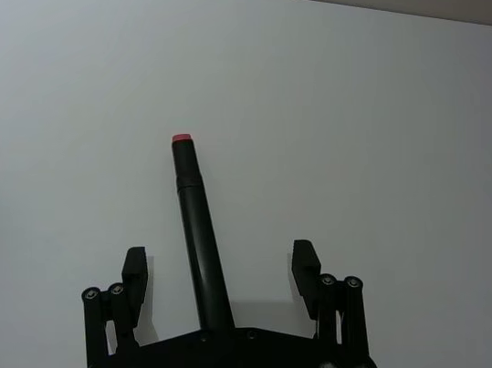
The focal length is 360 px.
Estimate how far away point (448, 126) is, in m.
0.282
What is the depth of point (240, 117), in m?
0.262
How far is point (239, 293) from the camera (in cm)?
19.6
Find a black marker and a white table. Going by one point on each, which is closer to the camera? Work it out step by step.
Black marker: at (197, 223), depth: about 19.6 cm
White table: at (361, 96), depth: about 28.9 cm
Comparison: 19.6 < 28.9
Closer to the camera: black marker
